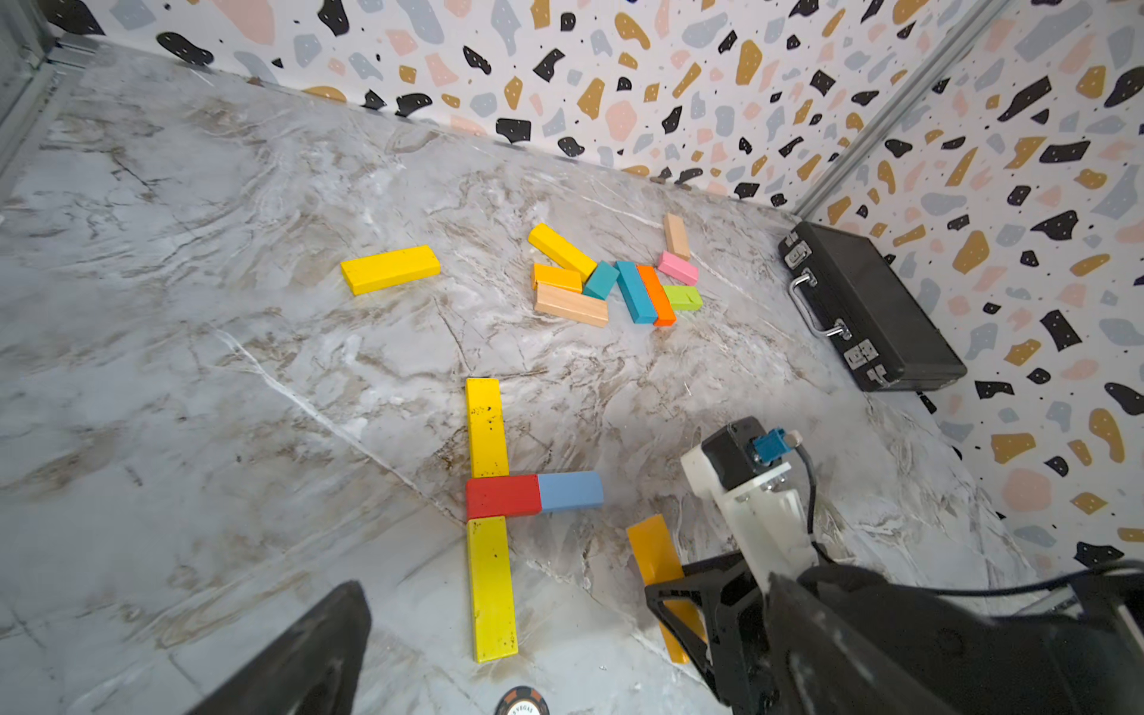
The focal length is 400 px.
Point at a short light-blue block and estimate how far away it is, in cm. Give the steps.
Position in the image: (574, 490)
Edges: (540, 493), (602, 487)
Apparent size = sqrt((602 - 540)^2 + (493 - 487)^2) = 62 px
Real size: about 5.7 cm
Depth = focal length * real size / apparent size = 400 * 5.7 / 62 = 36.8 cm
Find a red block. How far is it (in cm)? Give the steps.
Position in the image: (494, 495)
Edges: (466, 499), (540, 494)
Apparent size = sqrt((540 - 466)^2 + (499 - 494)^2) = 74 px
Real size: about 6.0 cm
Depth = focal length * real size / apparent size = 400 * 6.0 / 74 = 32.4 cm
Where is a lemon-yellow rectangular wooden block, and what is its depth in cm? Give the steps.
Position in the image: (379, 271)
Edges: (346, 279), (435, 256)
Apparent size = sqrt((435 - 346)^2 + (279 - 256)^2) = 92 px
Real size: about 8.9 cm
Depth = focal length * real size / apparent size = 400 * 8.9 / 92 = 38.7 cm
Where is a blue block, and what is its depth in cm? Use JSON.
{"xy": [597, 286], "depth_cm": 49.6}
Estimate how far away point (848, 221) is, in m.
0.822
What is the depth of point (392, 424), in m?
0.339
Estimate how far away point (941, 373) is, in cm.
62.6
